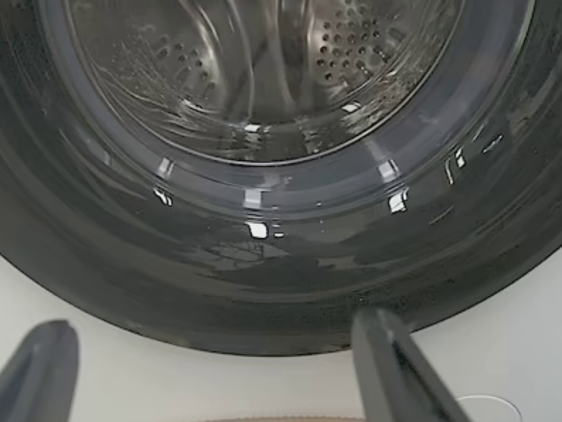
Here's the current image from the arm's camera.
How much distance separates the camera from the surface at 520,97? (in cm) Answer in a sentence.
From the lens, the surface at 520,97 is about 43.4 centimetres away.
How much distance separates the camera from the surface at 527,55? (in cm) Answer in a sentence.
From the lens, the surface at 527,55 is about 42.3 centimetres away.
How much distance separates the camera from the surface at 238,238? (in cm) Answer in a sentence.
From the lens, the surface at 238,238 is about 45.7 centimetres away.
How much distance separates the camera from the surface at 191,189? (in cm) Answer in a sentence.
From the lens, the surface at 191,189 is about 46.5 centimetres away.
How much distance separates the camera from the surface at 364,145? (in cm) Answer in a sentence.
From the lens, the surface at 364,145 is about 48.3 centimetres away.
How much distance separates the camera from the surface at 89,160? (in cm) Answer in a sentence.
From the lens, the surface at 89,160 is about 42.4 centimetres away.
